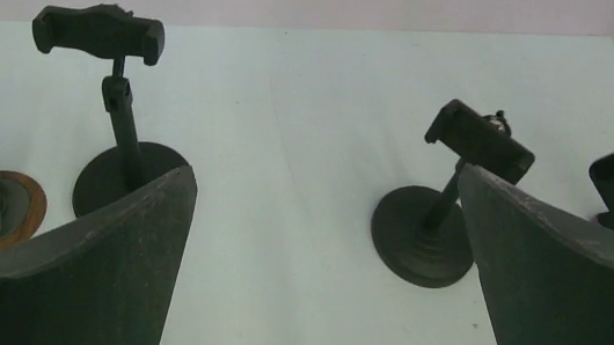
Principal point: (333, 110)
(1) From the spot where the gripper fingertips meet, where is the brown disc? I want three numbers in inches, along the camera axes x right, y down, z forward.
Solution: [-10.7, 3.5, 9.9]
